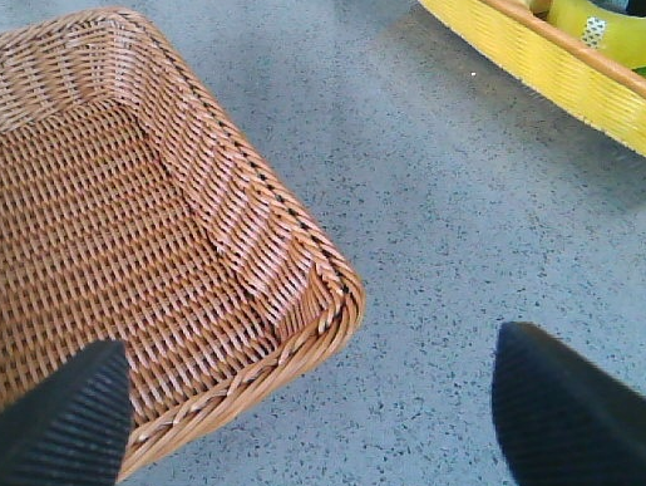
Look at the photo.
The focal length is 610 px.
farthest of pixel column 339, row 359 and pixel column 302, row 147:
pixel column 302, row 147
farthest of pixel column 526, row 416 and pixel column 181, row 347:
pixel column 181, row 347
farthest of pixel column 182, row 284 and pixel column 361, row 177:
pixel column 361, row 177
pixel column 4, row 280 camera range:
35.7 cm
